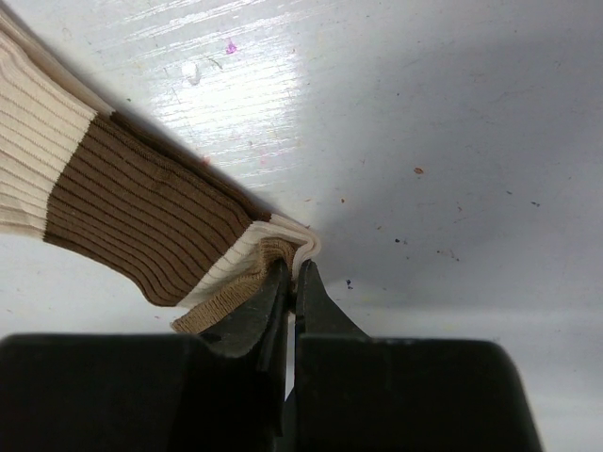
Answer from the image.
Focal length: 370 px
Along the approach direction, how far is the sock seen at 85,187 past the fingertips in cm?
1.9

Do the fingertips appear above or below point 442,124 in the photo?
Below.

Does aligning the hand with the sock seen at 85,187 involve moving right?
No.

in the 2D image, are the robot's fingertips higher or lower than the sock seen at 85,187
Lower.

